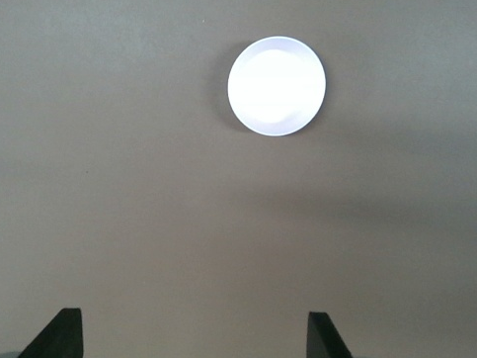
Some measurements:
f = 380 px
Q1. Tell me if the white bowl at (277, 85) would slide into a 27 centimetres opening without touching the sides.
A1. yes

